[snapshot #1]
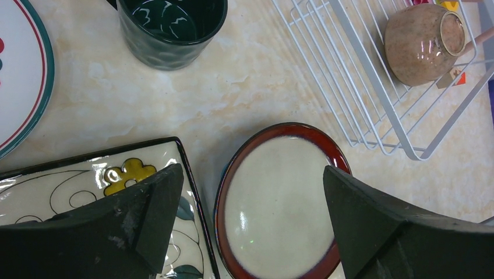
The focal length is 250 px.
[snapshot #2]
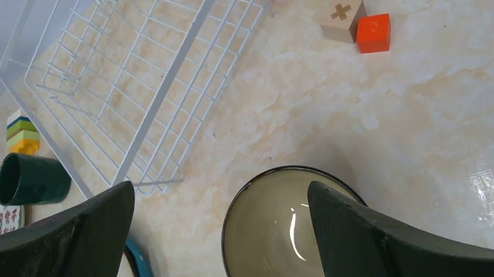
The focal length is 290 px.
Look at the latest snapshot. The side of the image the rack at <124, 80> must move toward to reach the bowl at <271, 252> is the right.
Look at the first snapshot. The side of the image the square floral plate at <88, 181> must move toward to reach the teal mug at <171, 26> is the right.
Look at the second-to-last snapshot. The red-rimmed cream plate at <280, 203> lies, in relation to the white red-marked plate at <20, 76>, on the right side of it in the image.
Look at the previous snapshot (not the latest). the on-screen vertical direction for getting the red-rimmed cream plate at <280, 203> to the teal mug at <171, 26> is up
